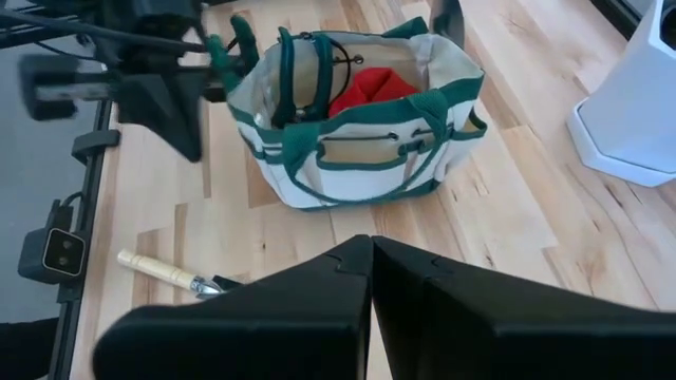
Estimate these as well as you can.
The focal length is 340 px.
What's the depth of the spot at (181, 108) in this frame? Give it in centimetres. 29.3 cm
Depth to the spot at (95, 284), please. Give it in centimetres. 36.4 cm
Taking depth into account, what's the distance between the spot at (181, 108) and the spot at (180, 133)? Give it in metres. 0.024 m
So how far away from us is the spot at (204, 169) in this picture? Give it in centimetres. 42.5 cm
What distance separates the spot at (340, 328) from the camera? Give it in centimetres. 3.5 cm
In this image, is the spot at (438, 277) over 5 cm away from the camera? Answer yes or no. yes
